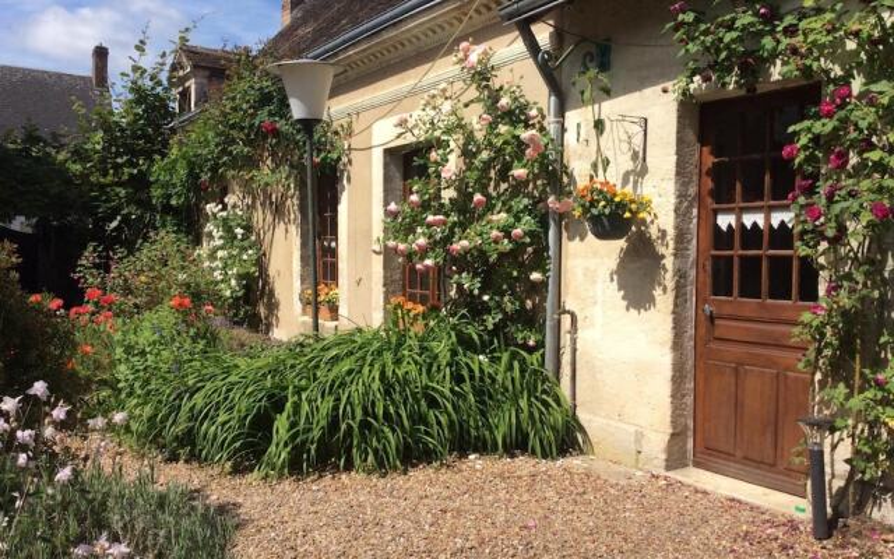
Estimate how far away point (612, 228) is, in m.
5.090
